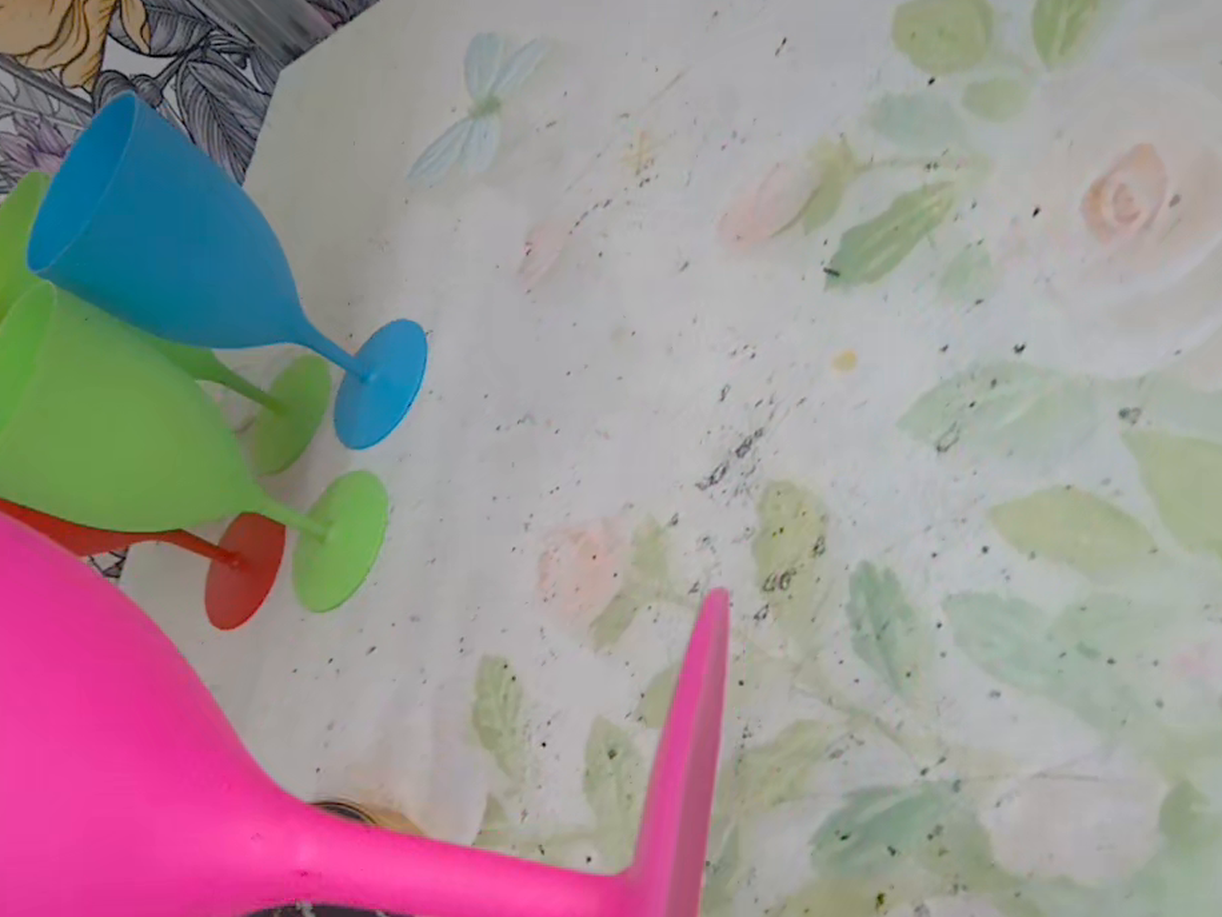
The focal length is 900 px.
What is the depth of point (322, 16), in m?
0.800
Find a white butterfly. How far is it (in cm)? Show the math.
Position in the image: (500, 67)
Endpoints: (444, 177), (509, 45)
Size in the image = √((509 - 444)² + (177 - 45)²) = 147 px
Physical size ≈ 8.5 cm
Distance from the camera = focal length × physical size / size in the image = 900 × 8.5 / 147 = 52.0 cm
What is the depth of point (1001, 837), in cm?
24.4
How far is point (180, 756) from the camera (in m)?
0.101
